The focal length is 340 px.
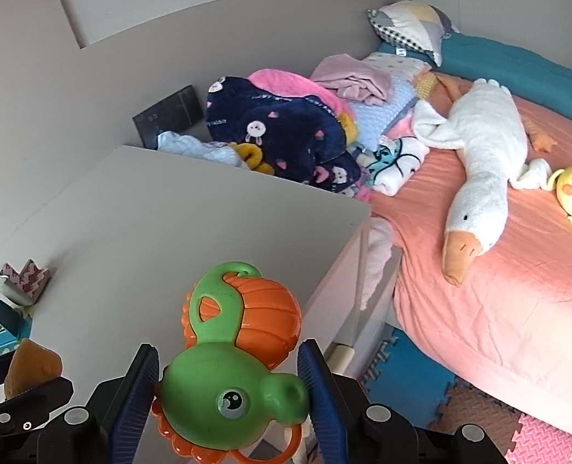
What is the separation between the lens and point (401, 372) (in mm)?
940

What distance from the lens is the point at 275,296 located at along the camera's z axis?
11.7cm

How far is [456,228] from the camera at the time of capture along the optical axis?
2.095 ft

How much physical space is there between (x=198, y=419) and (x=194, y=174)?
40.7 cm

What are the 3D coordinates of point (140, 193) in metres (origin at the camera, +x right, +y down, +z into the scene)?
(-0.204, -0.058, 0.443)

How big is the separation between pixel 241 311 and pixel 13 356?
0.145 meters

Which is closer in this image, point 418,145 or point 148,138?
point 148,138

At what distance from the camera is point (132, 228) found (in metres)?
0.388

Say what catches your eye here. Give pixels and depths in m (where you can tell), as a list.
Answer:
- white goose plush (484, 163): 0.727 m
- brown toy (32, 370): 0.127 m
- bed (555, 255)

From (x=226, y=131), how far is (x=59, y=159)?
1.094 ft

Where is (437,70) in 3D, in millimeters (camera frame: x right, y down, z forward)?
(792, -817, 1426)

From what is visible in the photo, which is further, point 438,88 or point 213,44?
point 438,88

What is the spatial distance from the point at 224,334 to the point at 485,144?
2.967ft

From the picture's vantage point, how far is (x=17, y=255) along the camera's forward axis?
0.385 meters

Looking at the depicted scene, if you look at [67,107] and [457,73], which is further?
[457,73]

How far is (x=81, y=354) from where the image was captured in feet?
0.849

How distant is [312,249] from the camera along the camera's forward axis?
0.328m

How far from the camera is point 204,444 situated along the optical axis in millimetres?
87
